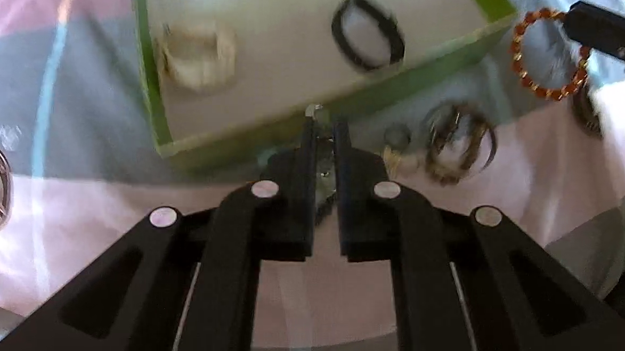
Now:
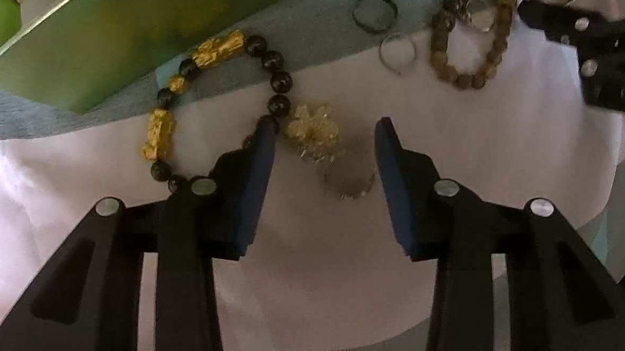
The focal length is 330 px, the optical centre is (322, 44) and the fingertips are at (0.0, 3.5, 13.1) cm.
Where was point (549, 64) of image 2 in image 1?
[503, 177]
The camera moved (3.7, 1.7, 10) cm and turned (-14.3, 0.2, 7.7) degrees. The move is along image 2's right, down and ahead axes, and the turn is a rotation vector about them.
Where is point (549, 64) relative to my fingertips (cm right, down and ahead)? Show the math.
Same point in image 1: (503, 177)
Lens distortion: too large to triangulate
Estimated depth ~ 15.0 cm
Right of the camera ~ 12.5 cm
Down from the camera ~ 1.1 cm
Offset = (right, down, depth) - fingertips = (12.5, 1.1, 15.0) - (0.0, 3.5, 13.1) = (12.5, -2.4, 1.9) cm
Would closing now pinch that exact spot? no
